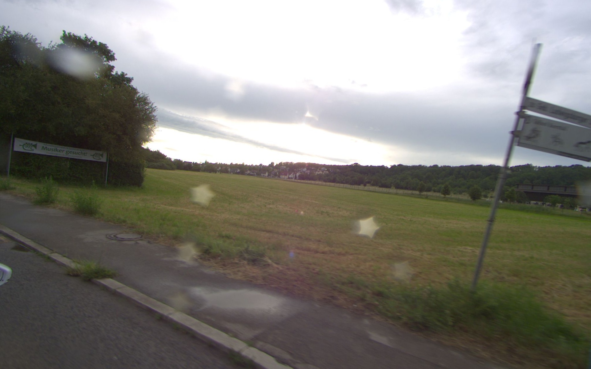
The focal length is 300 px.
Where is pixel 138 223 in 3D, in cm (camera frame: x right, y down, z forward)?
(-386, 72, 743)

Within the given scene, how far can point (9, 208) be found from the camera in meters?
8.68

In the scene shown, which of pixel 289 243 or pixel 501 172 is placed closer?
pixel 501 172

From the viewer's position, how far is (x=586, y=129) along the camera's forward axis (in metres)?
3.92

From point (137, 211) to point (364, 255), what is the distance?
284 inches

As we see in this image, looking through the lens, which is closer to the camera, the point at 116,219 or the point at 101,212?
the point at 116,219

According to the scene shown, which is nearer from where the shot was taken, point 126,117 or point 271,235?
point 271,235

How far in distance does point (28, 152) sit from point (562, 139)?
907 inches

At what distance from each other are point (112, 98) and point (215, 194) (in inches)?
445

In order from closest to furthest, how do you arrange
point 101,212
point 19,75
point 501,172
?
1. point 501,172
2. point 101,212
3. point 19,75

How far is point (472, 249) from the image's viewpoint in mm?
9601

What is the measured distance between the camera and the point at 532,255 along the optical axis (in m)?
9.85

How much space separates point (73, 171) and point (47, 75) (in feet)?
19.9

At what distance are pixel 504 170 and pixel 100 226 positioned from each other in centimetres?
816

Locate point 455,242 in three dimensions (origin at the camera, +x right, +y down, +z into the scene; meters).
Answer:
(5.67, 1.72, 10.85)

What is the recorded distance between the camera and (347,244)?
838cm

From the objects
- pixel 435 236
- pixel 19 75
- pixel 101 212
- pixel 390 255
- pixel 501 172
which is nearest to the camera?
pixel 501 172

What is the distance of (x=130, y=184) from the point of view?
22862mm

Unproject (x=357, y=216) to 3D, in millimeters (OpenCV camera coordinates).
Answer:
(4109, 1526, 20684)

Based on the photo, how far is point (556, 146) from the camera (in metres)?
3.94

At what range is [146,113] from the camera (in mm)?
21861

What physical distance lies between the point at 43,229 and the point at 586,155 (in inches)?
376

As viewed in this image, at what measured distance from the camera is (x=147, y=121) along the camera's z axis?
21.6 m
